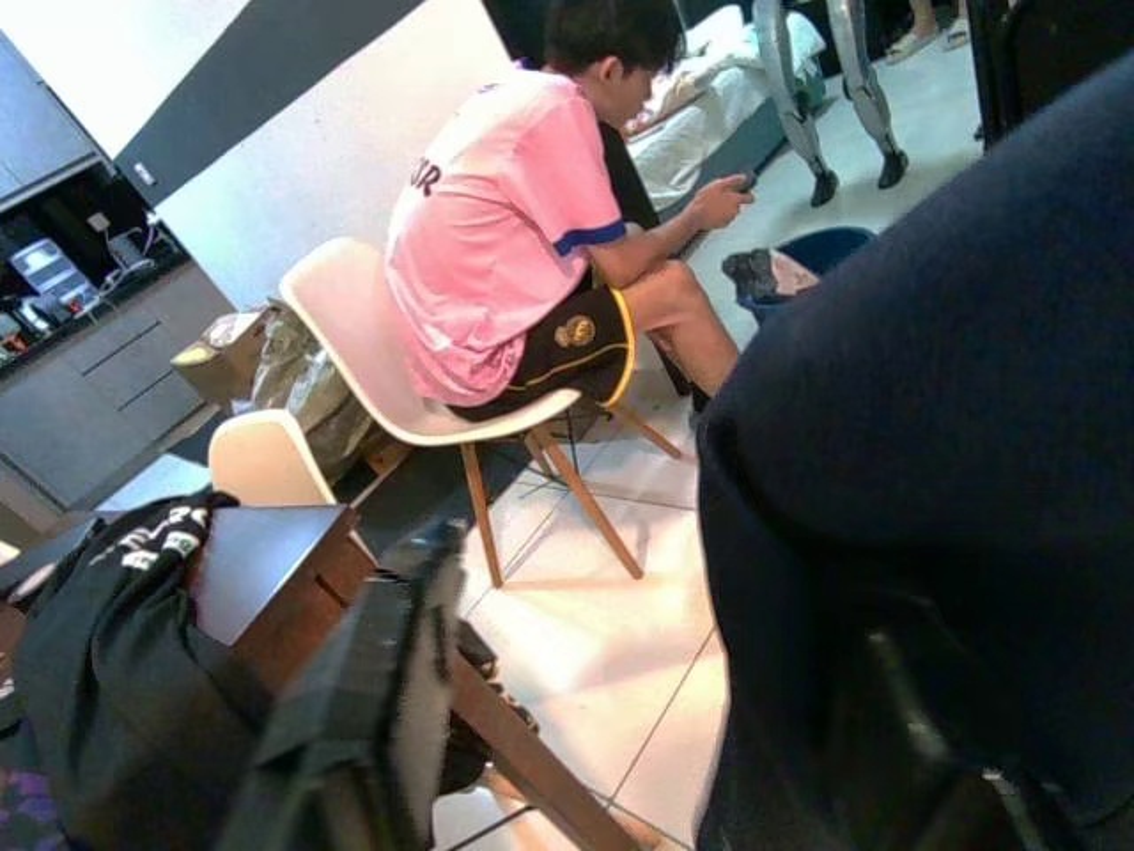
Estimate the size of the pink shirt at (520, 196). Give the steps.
Real size ≈ 48.3 cm
Endpoints: (405, 345), (590, 107)
Size in pixels = √((590 - 405)² + (345 - 107)²) = 301 px
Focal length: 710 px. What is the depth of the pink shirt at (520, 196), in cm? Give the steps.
Depth = focal length · real size / size in pixels = 710 · 48.3 / 301 = 113.9 cm
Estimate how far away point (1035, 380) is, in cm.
6.6
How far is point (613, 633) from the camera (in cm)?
112.7
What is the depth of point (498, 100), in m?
1.08
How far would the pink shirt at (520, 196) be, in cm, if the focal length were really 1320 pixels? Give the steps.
Depth = focal length · real size / size in pixels = 1320 · 48.3 / 301 = 211.8 cm
